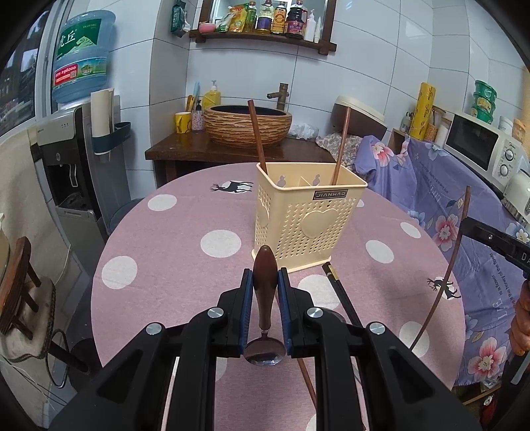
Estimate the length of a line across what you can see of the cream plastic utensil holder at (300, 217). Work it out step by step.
Actual size ≈ 16.5 cm
Edge pixels: (306, 268), (312, 163)
Size in pixels = √((312 − 306)² + (268 − 163)²) = 105 px
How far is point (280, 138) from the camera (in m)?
0.776
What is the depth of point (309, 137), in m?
1.006
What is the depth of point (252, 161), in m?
0.713
